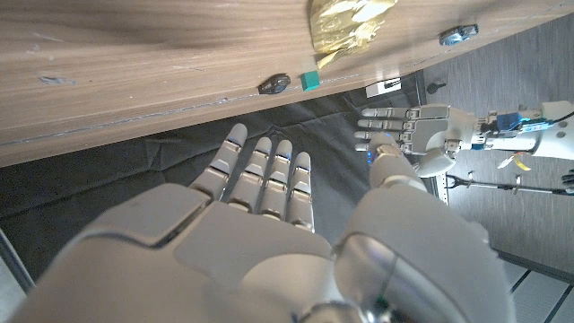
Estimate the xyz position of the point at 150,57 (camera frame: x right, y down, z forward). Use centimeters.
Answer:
(-12.1, -8.9, 17.2)

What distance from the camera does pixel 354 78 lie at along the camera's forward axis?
1.915 feet

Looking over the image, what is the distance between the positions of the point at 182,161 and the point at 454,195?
2426 mm

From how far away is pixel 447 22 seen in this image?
11.86 inches

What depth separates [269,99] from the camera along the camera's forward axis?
1.777ft

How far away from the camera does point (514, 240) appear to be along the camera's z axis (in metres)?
1.707

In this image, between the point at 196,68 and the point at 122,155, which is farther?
the point at 122,155

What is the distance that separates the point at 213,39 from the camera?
0.170 meters

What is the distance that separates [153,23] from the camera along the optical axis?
13.2 cm

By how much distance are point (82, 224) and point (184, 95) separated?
566 millimetres

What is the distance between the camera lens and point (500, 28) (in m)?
0.443

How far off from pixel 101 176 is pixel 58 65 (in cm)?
57.0

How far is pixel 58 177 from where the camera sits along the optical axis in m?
0.541

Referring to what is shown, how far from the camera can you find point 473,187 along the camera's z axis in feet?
6.035

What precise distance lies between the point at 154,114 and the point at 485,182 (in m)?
2.426

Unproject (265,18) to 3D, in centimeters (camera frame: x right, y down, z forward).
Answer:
(-2.0, -11.2, 16.1)

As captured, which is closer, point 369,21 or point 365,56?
point 369,21

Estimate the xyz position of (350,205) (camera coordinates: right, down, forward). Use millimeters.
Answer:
(277, 160, 924)

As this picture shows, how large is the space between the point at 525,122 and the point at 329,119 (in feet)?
2.046

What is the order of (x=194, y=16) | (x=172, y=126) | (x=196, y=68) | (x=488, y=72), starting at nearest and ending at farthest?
(x=194, y=16) < (x=196, y=68) < (x=172, y=126) < (x=488, y=72)

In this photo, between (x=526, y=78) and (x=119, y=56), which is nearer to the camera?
(x=119, y=56)

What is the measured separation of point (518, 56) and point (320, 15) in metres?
2.093

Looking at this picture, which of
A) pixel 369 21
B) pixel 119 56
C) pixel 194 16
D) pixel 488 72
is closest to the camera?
pixel 194 16
